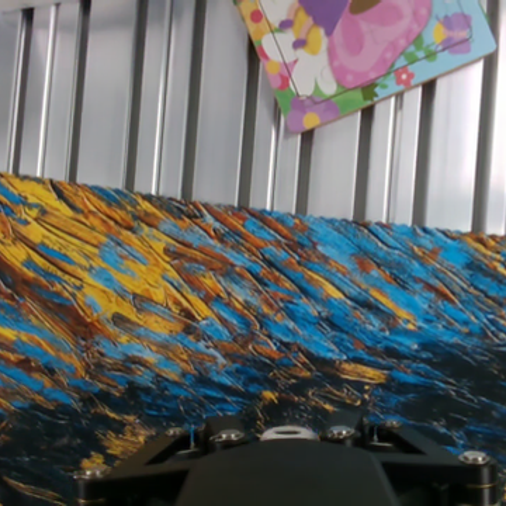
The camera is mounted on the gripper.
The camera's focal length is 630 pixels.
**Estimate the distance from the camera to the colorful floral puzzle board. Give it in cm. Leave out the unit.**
43.1

